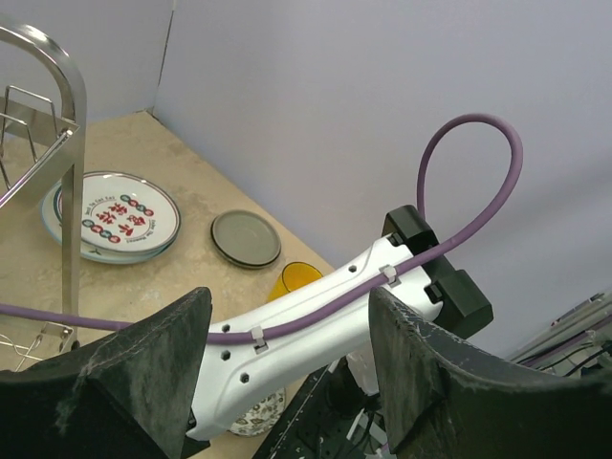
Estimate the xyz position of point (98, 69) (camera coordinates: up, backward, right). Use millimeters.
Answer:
(338, -761, -440)

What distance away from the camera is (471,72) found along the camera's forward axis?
0.594 metres

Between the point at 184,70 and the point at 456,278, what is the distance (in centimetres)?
84.8

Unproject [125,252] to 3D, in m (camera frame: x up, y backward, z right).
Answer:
(-0.032, -0.594, -0.297)

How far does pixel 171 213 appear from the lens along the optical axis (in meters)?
0.699

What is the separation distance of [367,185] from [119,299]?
49.7 cm

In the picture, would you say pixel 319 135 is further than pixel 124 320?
Yes

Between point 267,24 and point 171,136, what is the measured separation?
35.7cm

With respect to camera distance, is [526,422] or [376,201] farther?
[376,201]

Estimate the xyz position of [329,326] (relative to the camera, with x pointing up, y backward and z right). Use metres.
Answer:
(-0.060, -0.240, 0.012)

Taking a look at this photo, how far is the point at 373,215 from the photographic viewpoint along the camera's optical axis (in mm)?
782

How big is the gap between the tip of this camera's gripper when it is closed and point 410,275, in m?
0.130

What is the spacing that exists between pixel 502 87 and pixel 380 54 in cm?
21.1

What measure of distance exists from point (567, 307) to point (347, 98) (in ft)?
1.821

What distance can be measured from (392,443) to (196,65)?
91.2cm

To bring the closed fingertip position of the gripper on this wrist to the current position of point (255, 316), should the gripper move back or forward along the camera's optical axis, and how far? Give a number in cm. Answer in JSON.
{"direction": "forward", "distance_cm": 10.1}

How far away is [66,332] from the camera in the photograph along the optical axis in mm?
455

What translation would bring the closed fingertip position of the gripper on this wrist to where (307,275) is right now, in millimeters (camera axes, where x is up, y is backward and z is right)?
(-55, -546, 2)

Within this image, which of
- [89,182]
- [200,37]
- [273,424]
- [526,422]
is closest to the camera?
[526,422]

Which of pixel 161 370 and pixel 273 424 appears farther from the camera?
pixel 273 424

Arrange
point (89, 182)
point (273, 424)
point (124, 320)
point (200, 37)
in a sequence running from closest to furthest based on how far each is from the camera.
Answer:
point (273, 424) → point (124, 320) → point (89, 182) → point (200, 37)

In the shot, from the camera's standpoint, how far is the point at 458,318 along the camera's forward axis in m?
0.239

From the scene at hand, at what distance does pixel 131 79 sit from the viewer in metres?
0.848

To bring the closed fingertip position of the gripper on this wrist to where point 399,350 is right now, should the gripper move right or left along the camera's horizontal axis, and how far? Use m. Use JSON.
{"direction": "right", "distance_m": 0.032}

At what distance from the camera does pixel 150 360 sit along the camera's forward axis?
0.089m

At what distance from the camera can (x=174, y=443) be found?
0.347 ft

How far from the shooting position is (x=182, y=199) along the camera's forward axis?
782mm
